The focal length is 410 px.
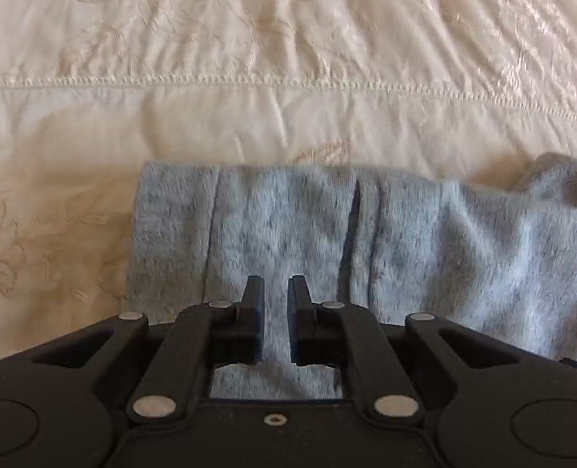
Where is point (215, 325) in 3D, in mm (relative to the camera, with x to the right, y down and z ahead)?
(-18, 23, 101)

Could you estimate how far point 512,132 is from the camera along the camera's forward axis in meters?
0.268

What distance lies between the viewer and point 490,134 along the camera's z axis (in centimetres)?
26.5

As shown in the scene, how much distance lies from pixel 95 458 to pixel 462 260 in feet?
0.674

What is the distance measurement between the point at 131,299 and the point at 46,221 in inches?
3.30

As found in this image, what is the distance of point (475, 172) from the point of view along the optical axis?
25.8 cm

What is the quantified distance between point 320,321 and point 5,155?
24.1 centimetres

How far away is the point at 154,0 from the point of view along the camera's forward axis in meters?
0.263

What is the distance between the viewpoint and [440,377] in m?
0.073

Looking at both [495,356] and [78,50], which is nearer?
[495,356]

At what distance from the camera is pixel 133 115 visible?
0.243 metres

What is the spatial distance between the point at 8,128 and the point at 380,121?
257 millimetres

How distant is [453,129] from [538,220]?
0.289 feet

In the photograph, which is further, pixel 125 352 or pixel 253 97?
pixel 253 97

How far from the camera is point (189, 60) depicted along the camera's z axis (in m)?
0.254

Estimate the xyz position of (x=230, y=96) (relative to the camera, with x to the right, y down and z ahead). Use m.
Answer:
(-0.037, -0.088, 0.252)

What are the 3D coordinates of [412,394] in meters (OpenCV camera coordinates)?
(0.021, 0.028, 0.066)

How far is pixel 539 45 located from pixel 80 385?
0.403 meters

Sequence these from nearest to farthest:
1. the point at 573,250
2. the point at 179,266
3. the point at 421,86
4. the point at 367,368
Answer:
the point at 367,368 → the point at 179,266 → the point at 573,250 → the point at 421,86

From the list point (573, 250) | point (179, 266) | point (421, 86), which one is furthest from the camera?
point (421, 86)

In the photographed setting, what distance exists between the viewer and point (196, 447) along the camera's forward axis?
54 millimetres

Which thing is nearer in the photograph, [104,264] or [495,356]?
[495,356]

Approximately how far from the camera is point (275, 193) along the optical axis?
201 millimetres
